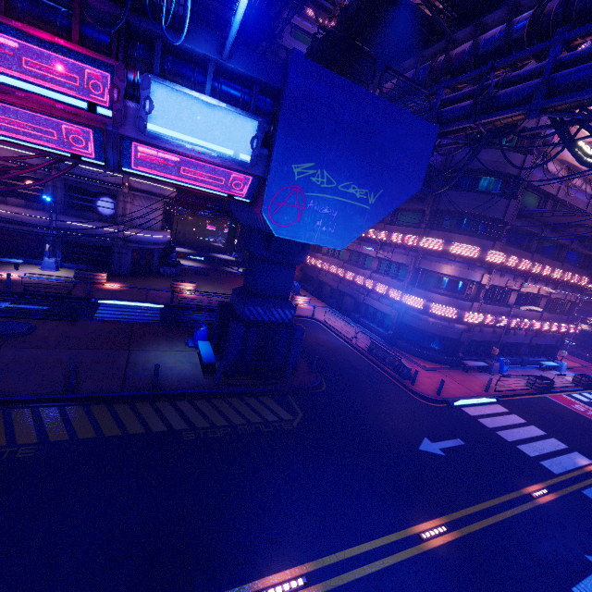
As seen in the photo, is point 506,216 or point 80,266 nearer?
point 506,216

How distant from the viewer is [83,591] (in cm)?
604

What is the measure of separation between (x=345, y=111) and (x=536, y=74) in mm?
8176

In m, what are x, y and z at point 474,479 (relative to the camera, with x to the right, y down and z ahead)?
(7.12, 7.34, 11.83)

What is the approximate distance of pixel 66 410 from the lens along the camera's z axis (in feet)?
34.9

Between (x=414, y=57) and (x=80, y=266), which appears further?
(x=80, y=266)

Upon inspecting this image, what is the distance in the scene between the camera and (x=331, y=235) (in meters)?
12.5

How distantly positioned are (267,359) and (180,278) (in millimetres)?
20593

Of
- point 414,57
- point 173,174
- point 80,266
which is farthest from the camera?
point 80,266

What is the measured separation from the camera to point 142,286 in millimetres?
26422

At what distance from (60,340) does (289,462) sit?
1272cm

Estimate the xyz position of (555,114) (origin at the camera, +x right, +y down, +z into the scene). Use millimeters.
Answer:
(9478, -6640, 10812)

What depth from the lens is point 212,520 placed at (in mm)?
7992

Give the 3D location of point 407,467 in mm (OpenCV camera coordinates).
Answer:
(4389, 6757, 11656)

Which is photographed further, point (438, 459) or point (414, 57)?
point (414, 57)

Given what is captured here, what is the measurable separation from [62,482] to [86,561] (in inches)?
97.4

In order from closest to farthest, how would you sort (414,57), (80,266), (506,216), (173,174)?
1. (173,174)
2. (414,57)
3. (506,216)
4. (80,266)

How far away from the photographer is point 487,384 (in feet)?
66.3

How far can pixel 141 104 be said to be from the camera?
8.57m

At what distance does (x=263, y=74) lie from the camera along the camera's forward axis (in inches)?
388

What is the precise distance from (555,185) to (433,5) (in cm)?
1708

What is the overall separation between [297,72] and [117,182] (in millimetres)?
21856

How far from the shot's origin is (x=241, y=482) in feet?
30.7
